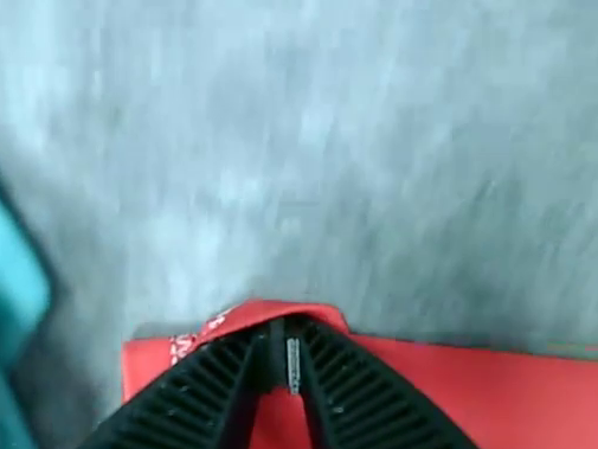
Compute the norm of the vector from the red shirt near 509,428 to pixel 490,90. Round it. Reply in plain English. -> The distance is about 3 in.
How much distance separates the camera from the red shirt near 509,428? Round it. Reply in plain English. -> The red shirt near 509,428 sits about 4 in away.
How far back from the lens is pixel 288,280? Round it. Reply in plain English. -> The camera is 4 in from pixel 288,280.
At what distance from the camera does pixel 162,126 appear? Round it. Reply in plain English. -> That's 4 in.
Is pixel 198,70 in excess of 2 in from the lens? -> yes
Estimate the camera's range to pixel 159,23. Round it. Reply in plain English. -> About 4 in.
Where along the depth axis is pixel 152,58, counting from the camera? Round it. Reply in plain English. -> It's 4 in away.
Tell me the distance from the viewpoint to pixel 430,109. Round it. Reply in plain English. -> It's roughly 4 in from the lens.
